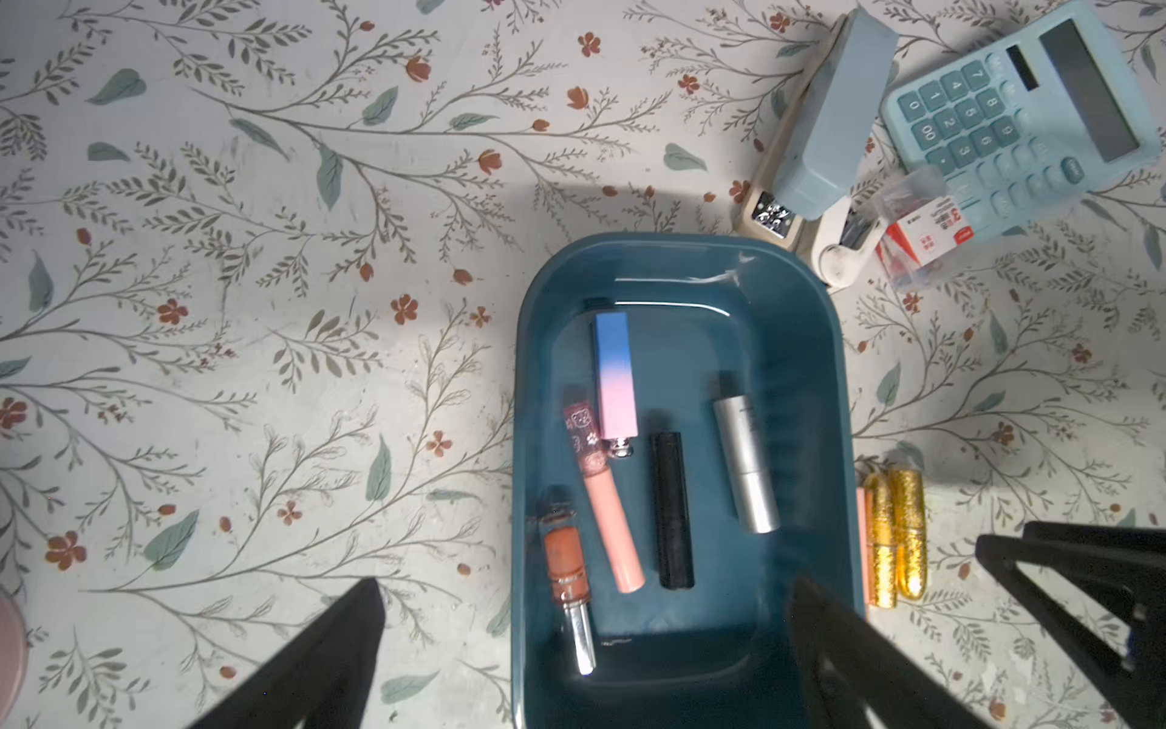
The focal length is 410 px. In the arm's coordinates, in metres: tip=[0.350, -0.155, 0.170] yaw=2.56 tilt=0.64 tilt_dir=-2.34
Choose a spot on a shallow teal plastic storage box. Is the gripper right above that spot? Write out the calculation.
Shallow teal plastic storage box: at (726, 307)
Going straight down, the gripper lands at: (548, 498)
Gap right in the image ≈ 0.111 m
Gap up in the image ≈ 0.109 m
Image right, in the arm's axes = (cos(yaw), sin(yaw)) = (cos(2.56), sin(2.56)) = (-0.836, 0.549)
Image up, in the arm's axes = (-sin(yaw), cos(yaw)) = (-0.549, -0.836)
Move = gap right · image right + gap up · image up = 0.111 · (-0.836, 0.549) + 0.109 · (-0.549, -0.836) = (-0.153, -0.030) m
Target = tip + move = (0.350, -0.155) + (-0.153, -0.030) = (0.197, -0.185) m
Distance to move = √((-0.153)² + (-0.030)²) = 0.156 m
Lined up (within 0.02 m)? 0.156 ≥ 0.02, so no
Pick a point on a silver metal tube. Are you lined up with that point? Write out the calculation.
Silver metal tube: at (750, 482)
Going straight down, the gripper lands at: (548, 498)
Gap right in the image ≈ 0.117 m
Gap up in the image ≈ 0.009 m
Image right, in the arm's axes = (cos(yaw), sin(yaw)) = (cos(2.56), sin(2.56)) = (-0.836, 0.549)
Image up, in the arm's axes = (-sin(yaw), cos(yaw)) = (-0.549, -0.836)
Move = gap right · image right + gap up · image up = 0.117 · (-0.836, 0.549) + 0.009 · (-0.549, -0.836) = (-0.103, 0.057) m
Target = tip + move = (0.350, -0.155) + (-0.103, 0.057) = (0.247, -0.098) m
Distance to move = √((-0.103)² + 0.057²) = 0.118 m
Lined up (within 0.02 m)? 0.118 ≥ 0.02, so no
